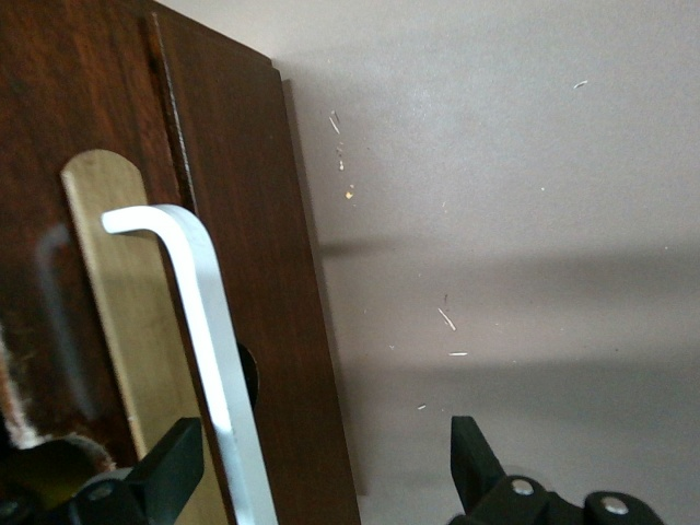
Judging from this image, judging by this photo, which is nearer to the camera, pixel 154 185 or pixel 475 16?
pixel 154 185

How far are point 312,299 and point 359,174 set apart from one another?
0.085 m

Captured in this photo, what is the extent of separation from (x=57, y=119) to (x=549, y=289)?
0.239 meters

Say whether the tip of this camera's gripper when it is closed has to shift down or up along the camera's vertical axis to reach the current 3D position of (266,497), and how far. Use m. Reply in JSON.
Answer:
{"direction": "down", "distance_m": 0.021}

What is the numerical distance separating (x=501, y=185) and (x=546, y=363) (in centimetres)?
10.9

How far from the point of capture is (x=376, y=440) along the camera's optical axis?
30.3 centimetres

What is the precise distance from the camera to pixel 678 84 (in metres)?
0.200

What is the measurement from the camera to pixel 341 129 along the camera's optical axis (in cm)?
26.4

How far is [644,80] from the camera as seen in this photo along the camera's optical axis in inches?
8.04

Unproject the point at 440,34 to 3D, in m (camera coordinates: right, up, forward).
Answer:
(0.048, 0.129, 0.232)

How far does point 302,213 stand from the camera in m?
0.278

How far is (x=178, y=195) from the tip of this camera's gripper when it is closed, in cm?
11.1

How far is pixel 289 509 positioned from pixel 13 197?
0.189 m

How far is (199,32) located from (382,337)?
0.201m

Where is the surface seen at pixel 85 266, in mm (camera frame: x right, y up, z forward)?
(-86, 0, 135)

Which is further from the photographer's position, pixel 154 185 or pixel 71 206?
pixel 154 185

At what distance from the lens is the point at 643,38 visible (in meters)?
0.201

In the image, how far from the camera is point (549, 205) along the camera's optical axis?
0.231m

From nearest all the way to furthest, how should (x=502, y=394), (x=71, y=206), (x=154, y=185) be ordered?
(x=71, y=206) < (x=154, y=185) < (x=502, y=394)

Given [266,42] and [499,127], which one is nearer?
[499,127]

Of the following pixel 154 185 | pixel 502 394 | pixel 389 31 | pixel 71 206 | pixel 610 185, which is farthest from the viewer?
pixel 502 394

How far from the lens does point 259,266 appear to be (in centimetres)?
22.1

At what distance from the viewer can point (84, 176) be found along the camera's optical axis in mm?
135

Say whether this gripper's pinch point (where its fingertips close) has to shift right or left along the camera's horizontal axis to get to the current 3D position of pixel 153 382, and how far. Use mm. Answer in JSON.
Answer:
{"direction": "left", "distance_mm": 60}

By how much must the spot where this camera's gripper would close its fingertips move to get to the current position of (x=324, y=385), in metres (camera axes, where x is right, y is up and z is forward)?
(-0.009, -0.015, 0.114)

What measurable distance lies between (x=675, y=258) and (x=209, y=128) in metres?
0.240

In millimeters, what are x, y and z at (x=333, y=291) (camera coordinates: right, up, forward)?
(-14, -16, 289)
